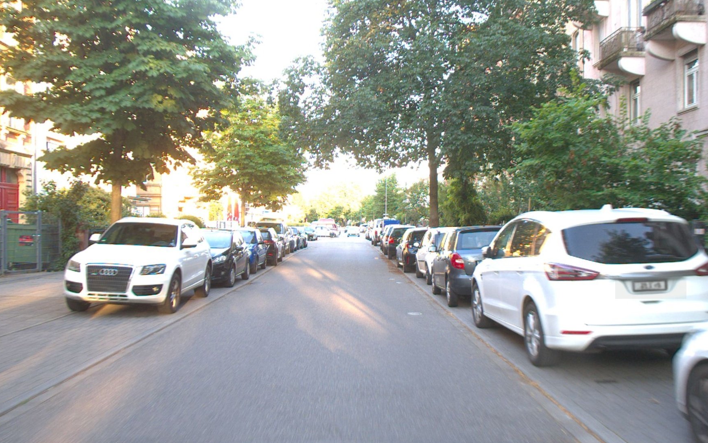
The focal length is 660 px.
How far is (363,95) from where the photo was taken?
85.6ft

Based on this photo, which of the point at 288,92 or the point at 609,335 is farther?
the point at 288,92

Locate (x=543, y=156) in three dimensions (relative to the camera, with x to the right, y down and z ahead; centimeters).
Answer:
(473, -156, 1634)

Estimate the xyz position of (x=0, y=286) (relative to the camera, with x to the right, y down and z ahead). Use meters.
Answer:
(-8.42, 1.48, 15.85)

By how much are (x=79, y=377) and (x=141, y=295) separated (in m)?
4.28

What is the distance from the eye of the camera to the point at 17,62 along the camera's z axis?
1549 cm

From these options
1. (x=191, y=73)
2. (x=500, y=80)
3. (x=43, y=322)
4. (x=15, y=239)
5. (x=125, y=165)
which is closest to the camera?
(x=43, y=322)

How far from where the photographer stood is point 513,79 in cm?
2428

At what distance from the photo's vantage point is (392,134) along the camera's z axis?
2450 cm

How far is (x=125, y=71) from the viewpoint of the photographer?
14241 mm

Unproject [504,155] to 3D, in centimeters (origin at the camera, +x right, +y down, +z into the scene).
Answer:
(545, -226, 2361)

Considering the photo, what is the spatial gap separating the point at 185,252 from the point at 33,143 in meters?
23.0

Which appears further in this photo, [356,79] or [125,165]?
[356,79]

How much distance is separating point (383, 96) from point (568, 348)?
63.2 ft

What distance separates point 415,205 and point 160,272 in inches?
1683

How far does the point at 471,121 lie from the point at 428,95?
1693 mm

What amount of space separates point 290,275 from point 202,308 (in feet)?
29.5

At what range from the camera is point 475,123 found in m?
22.2

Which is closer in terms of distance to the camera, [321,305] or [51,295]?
[321,305]

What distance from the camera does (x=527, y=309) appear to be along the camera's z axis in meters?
7.59

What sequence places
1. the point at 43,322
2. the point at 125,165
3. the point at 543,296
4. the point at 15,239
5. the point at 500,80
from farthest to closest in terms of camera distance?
1. the point at 500,80
2. the point at 15,239
3. the point at 125,165
4. the point at 43,322
5. the point at 543,296

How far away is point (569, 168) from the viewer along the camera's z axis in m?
15.0

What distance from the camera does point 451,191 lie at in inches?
1248
